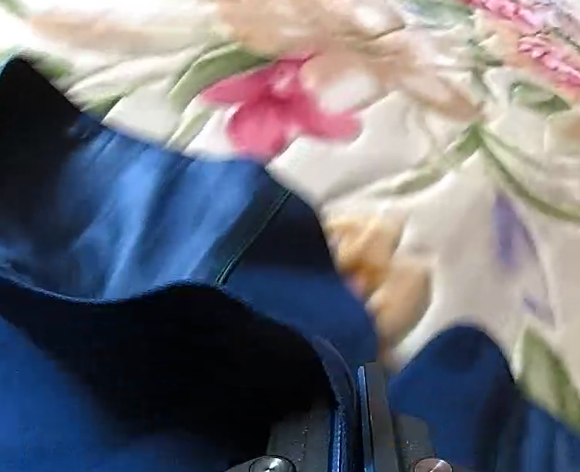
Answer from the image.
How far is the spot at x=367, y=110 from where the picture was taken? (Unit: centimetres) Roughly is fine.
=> Around 23 centimetres.
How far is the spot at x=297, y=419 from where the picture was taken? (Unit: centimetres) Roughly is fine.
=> Depth: 9 centimetres.
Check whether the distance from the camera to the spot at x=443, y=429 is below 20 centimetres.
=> yep
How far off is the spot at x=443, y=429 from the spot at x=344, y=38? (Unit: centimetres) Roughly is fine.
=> Roughly 23 centimetres.
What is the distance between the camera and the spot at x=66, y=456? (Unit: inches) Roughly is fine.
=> 4 inches, roughly.
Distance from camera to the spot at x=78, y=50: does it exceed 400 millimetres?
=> nope
